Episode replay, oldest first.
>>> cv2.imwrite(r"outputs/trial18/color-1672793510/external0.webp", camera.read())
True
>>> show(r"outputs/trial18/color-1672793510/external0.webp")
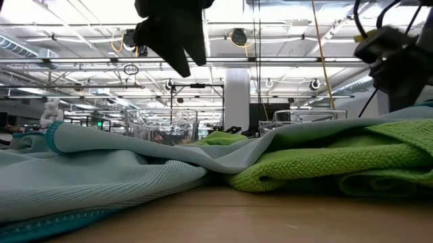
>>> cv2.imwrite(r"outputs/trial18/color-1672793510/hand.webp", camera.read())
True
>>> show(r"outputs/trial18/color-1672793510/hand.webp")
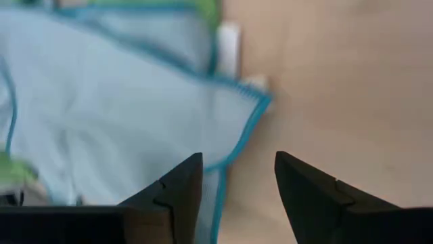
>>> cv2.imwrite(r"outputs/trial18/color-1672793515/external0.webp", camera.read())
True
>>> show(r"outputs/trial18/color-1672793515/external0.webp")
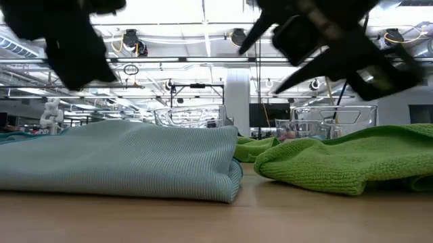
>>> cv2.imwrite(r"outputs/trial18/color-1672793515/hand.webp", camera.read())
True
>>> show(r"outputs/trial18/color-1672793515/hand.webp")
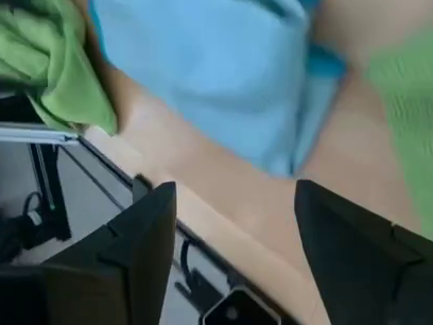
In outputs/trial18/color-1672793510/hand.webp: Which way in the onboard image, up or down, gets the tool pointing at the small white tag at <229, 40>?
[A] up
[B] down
A
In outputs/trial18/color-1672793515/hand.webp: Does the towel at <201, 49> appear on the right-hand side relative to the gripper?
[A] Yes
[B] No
B
